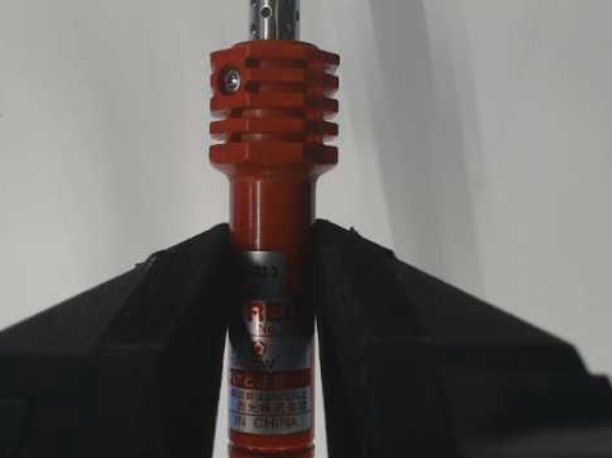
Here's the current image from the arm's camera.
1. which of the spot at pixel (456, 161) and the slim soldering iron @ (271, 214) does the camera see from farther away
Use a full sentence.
For the spot at pixel (456, 161) versus the slim soldering iron @ (271, 214), the deeper object is the spot at pixel (456, 161).
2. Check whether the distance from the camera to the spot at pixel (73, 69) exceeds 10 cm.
Yes
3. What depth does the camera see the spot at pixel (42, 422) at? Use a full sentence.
From where the picture was taken, the spot at pixel (42, 422) is about 7.4 cm away.
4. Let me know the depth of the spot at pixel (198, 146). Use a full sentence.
The spot at pixel (198, 146) appears at a camera distance of 22.0 cm.
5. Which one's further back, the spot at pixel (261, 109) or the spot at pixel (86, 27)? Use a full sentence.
Out of the spot at pixel (261, 109) and the spot at pixel (86, 27), the one further from the camera is the spot at pixel (86, 27).
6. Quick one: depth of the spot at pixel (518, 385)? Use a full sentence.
The z-distance from the camera to the spot at pixel (518, 385) is 7.9 cm.
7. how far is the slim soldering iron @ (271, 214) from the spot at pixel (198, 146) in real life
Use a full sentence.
Taking depth into account, the spot at pixel (198, 146) and the slim soldering iron @ (271, 214) are 7.5 cm apart.
